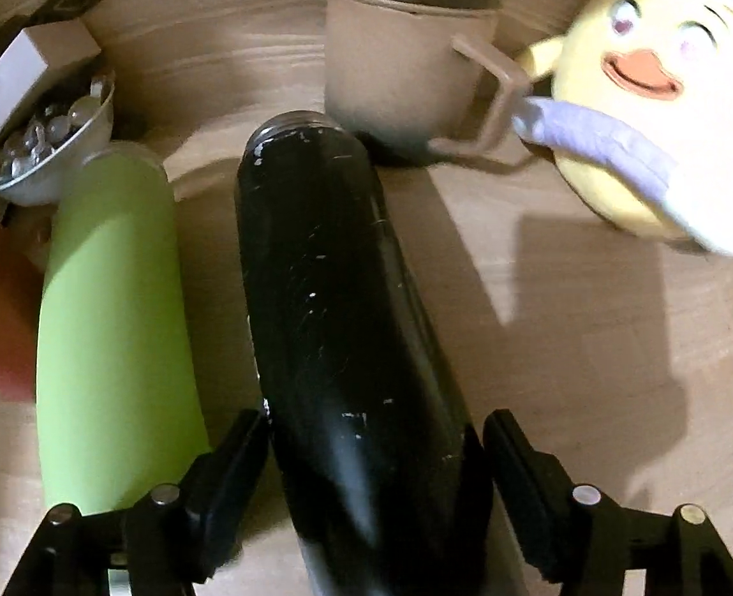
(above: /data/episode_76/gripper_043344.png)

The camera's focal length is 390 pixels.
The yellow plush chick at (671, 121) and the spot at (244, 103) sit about 26.5 centimeters from each other.
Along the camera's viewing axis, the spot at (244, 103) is 24.7 centimeters out.
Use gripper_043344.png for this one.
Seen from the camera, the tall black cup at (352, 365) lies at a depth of 9.9 centimeters.
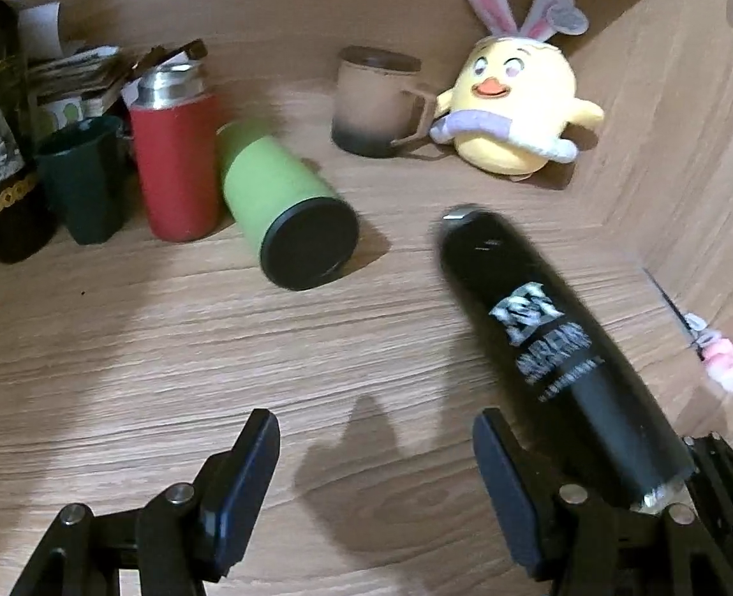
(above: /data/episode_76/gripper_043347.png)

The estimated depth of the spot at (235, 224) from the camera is 29.6 centimeters.
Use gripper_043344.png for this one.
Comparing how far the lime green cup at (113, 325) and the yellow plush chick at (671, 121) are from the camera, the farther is the yellow plush chick.
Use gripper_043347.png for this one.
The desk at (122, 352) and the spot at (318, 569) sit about 15.8 centimeters from each other.
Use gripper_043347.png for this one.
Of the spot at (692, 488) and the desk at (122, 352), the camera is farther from the desk at (122, 352).
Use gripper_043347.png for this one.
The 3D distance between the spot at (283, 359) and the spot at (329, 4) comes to 39.0 centimeters.
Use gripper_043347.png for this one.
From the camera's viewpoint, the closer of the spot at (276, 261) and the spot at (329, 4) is the spot at (276, 261).
